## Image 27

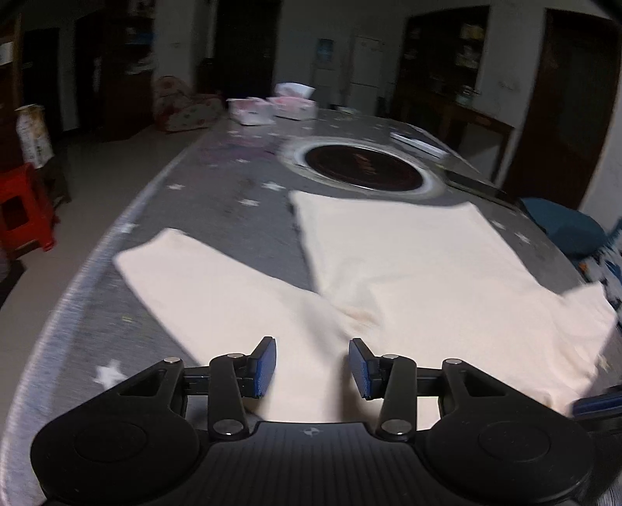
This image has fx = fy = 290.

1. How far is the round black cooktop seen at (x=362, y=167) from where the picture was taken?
About 49.9 cm.
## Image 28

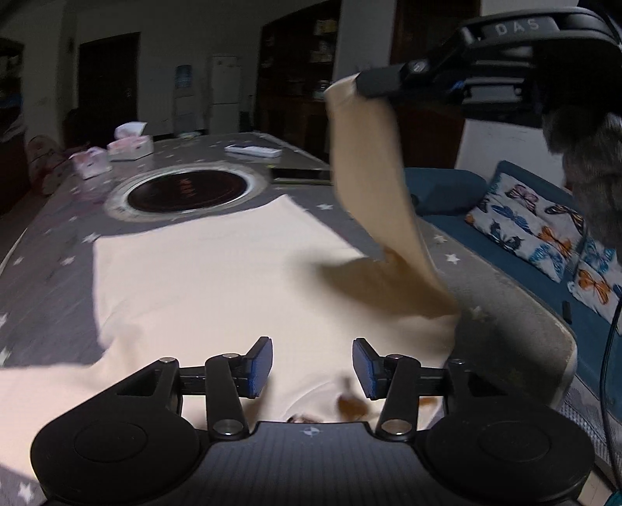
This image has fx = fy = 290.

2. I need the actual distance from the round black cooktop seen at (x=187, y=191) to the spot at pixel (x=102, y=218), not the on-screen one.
Estimated: 16.7 cm.
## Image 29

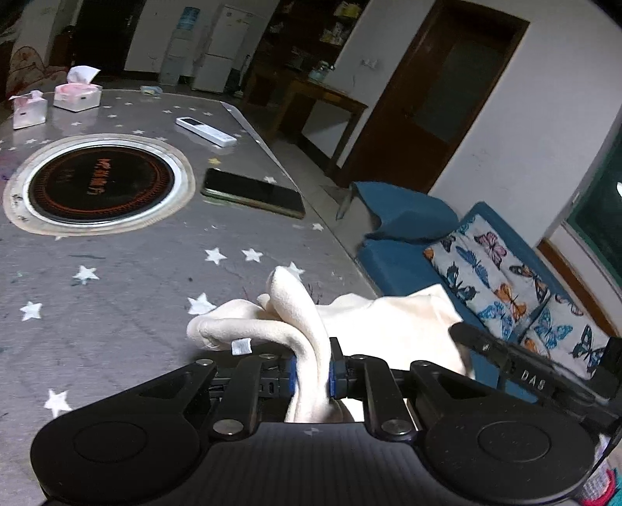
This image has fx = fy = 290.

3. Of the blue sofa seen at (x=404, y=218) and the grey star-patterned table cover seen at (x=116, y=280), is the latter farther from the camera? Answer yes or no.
no
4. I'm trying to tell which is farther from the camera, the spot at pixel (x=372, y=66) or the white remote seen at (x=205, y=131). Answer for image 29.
The spot at pixel (x=372, y=66) is deeper.
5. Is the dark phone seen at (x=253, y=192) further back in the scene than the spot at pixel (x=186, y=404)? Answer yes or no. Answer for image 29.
yes
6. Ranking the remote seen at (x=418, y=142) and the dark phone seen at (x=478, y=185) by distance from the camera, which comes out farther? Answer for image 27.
The remote is the more distant one.
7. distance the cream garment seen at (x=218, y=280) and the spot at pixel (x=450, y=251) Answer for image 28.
roughly 31.3 cm
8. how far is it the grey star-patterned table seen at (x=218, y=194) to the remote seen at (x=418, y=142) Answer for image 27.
About 57.4 cm, straight-line.
